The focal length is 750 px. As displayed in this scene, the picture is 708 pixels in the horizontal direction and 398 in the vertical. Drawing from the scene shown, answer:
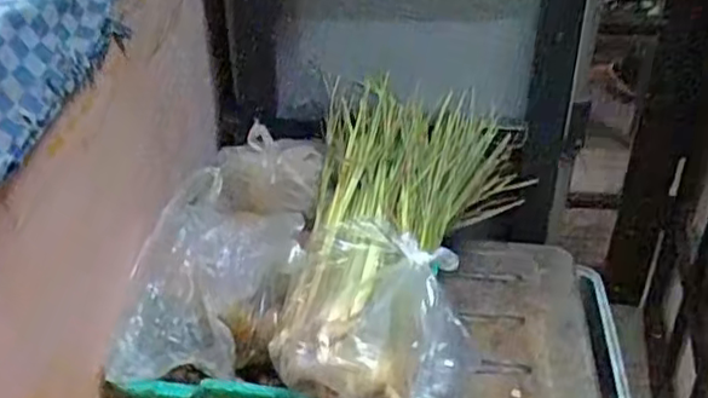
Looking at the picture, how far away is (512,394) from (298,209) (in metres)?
0.31

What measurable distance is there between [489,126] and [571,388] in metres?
0.33

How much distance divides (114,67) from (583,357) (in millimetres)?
609

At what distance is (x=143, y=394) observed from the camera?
0.70m

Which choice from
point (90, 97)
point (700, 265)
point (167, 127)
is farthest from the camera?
point (700, 265)

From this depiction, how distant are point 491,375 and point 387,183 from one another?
0.24 m

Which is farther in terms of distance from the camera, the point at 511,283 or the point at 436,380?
the point at 511,283

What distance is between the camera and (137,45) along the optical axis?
724mm

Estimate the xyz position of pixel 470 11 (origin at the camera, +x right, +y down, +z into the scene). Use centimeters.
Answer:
(15.7, -25.6, 102.1)

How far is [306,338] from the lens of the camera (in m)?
0.68

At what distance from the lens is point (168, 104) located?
78.9 centimetres

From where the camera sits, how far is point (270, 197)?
84.5 centimetres

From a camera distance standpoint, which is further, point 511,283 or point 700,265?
point 700,265

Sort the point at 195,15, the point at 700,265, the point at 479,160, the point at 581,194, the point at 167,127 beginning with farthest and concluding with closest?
the point at 581,194, the point at 700,265, the point at 479,160, the point at 195,15, the point at 167,127

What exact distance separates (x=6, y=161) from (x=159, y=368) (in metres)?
0.30

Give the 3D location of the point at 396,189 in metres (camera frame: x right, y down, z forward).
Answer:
(0.046, -0.012, 0.846)

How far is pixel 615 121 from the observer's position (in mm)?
1824

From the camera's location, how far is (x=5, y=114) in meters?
0.51

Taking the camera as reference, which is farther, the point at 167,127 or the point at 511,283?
the point at 511,283

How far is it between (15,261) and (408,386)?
0.34m

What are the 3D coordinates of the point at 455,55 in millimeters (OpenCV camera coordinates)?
(158, -227, 1179)

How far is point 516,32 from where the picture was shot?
46.21 inches

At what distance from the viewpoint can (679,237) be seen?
1612 mm
